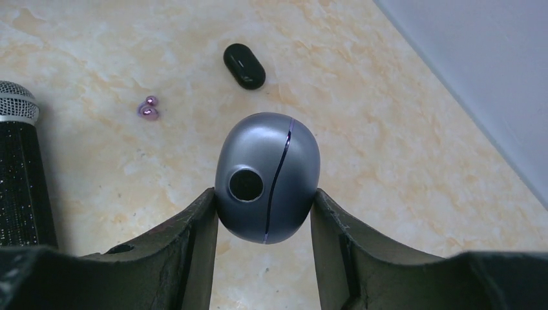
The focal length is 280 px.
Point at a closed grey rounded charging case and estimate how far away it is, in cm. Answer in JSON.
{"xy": [268, 177], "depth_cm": 12.1}
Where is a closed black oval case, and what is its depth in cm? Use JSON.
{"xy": [243, 66], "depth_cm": 35.4}
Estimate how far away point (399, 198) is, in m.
0.380
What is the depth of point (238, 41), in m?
0.388
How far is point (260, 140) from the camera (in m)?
0.122
